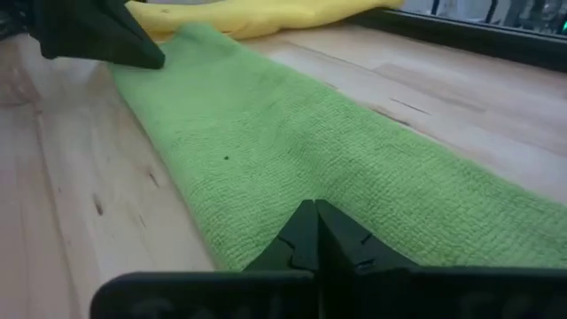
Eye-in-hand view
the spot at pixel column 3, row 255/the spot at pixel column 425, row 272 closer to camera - The spot at pixel column 425, row 272
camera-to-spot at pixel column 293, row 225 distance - 8.0 centimetres
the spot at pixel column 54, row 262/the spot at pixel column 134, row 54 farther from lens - The spot at pixel column 134, row 54
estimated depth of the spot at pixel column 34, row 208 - 13.3 centimetres
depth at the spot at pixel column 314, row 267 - 6.0 centimetres
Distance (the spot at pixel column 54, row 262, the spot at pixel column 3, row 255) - 2.3 centimetres
